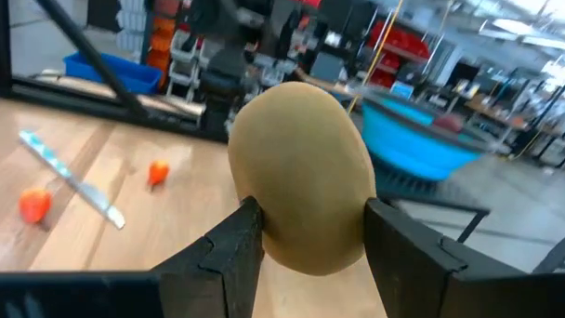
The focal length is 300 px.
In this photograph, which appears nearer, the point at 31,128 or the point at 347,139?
the point at 347,139

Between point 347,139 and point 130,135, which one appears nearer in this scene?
point 347,139

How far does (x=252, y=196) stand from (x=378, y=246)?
0.044 metres

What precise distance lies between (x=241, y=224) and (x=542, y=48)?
6.269 meters

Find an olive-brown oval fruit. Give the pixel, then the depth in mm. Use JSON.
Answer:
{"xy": [300, 176], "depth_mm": 97}

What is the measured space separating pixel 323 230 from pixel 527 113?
6351mm

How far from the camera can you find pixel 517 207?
3556mm

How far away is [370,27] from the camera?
13.757 feet

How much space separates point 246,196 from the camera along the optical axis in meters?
0.107

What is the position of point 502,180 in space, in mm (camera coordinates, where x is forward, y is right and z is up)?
(4400, 3240, -322)

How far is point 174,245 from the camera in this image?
354 mm

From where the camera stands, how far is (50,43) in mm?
2686

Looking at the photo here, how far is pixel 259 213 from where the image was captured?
96mm

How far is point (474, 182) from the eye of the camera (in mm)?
3866

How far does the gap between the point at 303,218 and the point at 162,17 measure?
2.442m

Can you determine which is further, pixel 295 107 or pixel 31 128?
pixel 31 128

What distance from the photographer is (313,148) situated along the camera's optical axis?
0.315 feet

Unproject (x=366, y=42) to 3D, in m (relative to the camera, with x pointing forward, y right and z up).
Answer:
(4.271, 1.199, 1.663)
